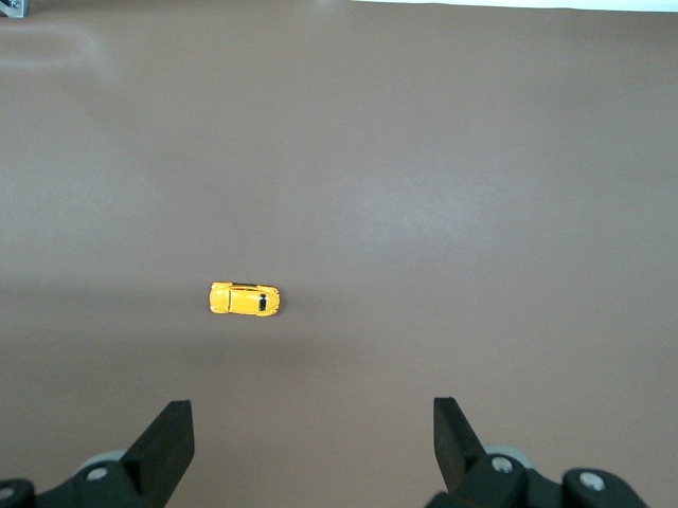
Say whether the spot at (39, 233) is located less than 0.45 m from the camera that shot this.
no
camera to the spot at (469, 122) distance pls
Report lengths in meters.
0.62 m.
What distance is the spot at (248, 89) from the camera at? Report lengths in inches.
The spot at (248, 89) sits about 25 in away.
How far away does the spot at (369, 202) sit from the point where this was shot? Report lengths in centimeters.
It's 63 cm away.
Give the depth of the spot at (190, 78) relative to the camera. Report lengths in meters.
Depth: 0.63 m.
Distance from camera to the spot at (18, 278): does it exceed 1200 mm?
no
